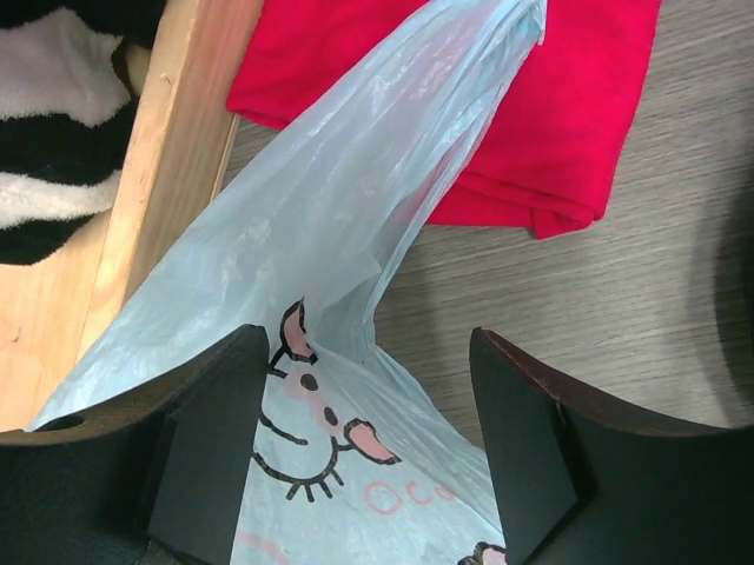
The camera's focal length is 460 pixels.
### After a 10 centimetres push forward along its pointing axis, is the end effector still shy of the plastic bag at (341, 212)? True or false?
False

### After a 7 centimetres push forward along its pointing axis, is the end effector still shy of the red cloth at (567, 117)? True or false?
True

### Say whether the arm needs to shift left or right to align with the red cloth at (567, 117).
From what I can see, right.

